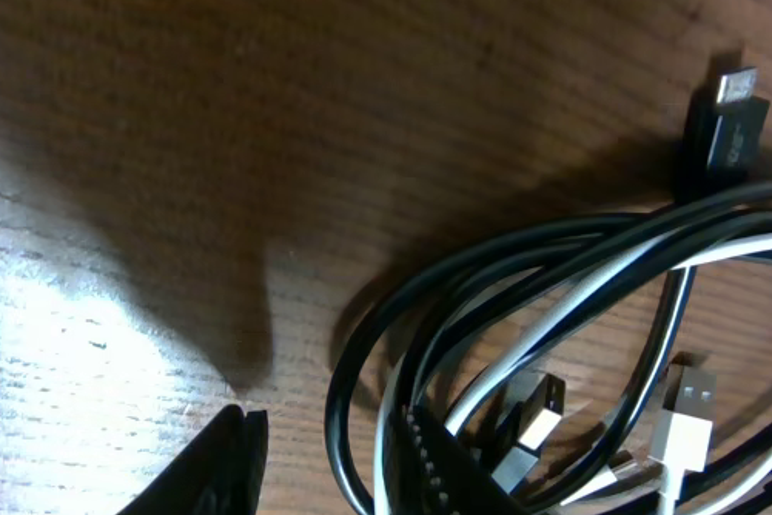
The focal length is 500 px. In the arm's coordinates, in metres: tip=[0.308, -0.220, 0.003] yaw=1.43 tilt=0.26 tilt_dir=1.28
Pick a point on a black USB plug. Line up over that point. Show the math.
Black USB plug: pixel (728, 111)
Spot straight below the gripper: (304, 387)
Offset right in the picture ~ 0.078 m
Offset up in the picture ~ 0.056 m
Picture right, in the arm's axes = (cos(yaw), sin(yaw)) = (cos(1.43), sin(1.43)) = (0.140, 0.990)
Picture up, in the arm's axes = (-sin(yaw), cos(yaw)) = (-0.990, 0.140)
Move = offset right * picture right + offset up * picture up = 0.078 * (0.140, 0.990) + 0.056 * (-0.990, 0.140) = (-0.045, 0.085) m
New position = tip + move = (0.308, -0.220) + (-0.045, 0.085) = (0.263, -0.135) m
Length of the move = sqrt((-0.045)**2 + 0.085**2) = 0.096 m
Lined up to begin with (within 0.02 m)? 0.096 >= 0.02, so no
